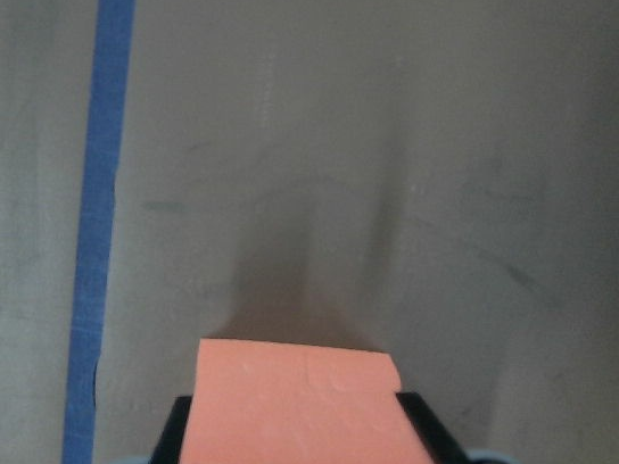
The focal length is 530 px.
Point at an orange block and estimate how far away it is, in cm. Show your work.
Position in the image: (294, 423)
Opposite edges: (188, 421), (409, 421)
Size in pixels = 409 − 188 = 221 px
True size ≈ 5.4 cm
Distance from the camera = focal length × true size ÷ size in pixels = 530 × 5.4 ÷ 221 = 13.0 cm
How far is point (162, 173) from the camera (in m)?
0.15
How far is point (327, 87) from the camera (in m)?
0.15
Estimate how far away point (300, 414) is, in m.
0.13
